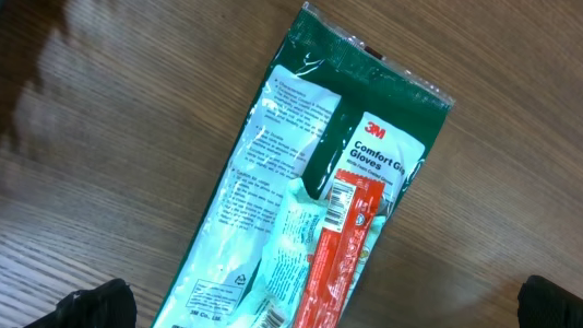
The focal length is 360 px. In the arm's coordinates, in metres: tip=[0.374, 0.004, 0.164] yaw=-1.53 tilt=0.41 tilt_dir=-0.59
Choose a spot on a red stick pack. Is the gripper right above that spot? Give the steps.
Red stick pack: at (357, 190)
Where the gripper would land: (277, 193)
Offset right in the picture ~ 0.047 m
Offset up in the picture ~ 0.007 m
Picture right, in the arm's axes = (cos(yaw), sin(yaw)) = (cos(-1.53), sin(-1.53)) = (0.041, -0.999)
Picture up, in the arm's axes = (-sin(yaw), cos(yaw)) = (0.999, 0.041)
Move = offset right * picture right + offset up * picture up = 0.047 * (0.041, -0.999) + 0.007 * (0.999, 0.041) = (0.009, -0.047) m
Goal = tip + move = (0.374, 0.004) + (0.009, -0.047) = (0.383, -0.043) m
Length of the move = sqrt(0.009**2 + (-0.047)**2) = 0.048 m
Lined up (within 0.02 m)? 0.048 >= 0.02, so no
